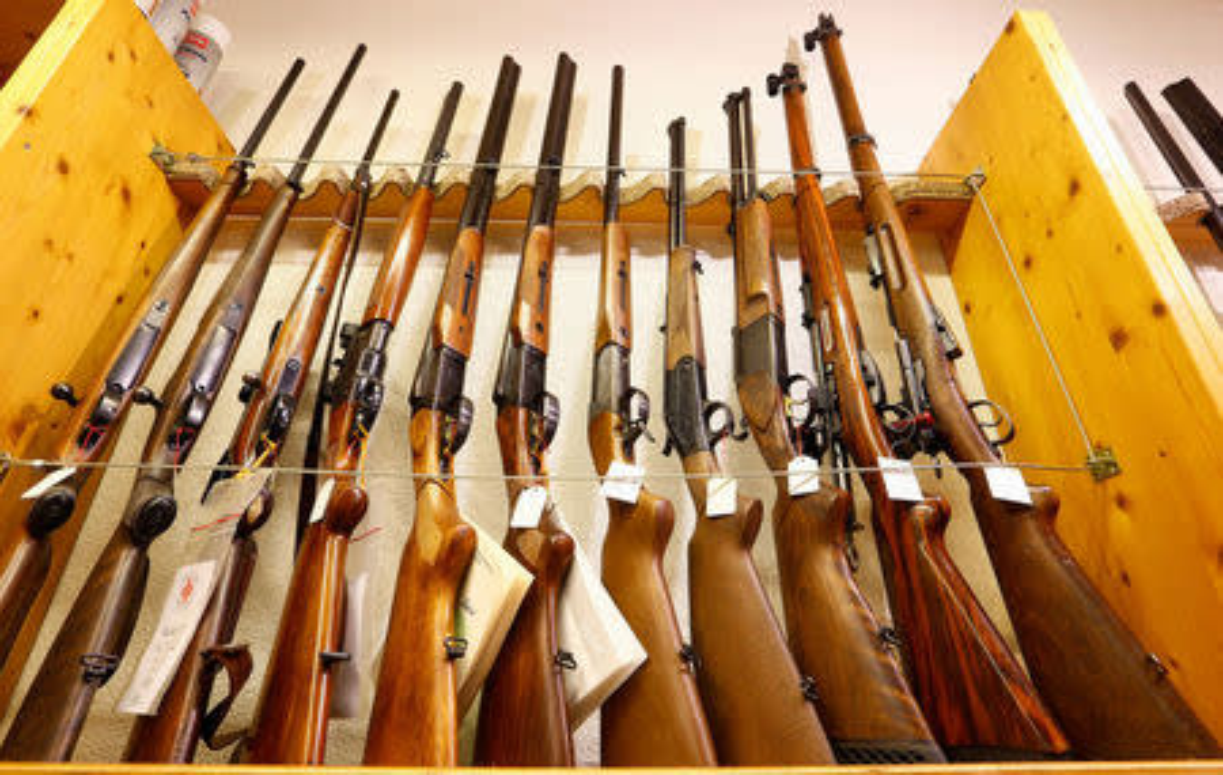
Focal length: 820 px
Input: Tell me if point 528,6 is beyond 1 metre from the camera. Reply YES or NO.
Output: YES
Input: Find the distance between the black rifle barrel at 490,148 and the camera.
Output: about 1.79 metres
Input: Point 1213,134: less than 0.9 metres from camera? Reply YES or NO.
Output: NO
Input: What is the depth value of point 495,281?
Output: about 1.73 metres
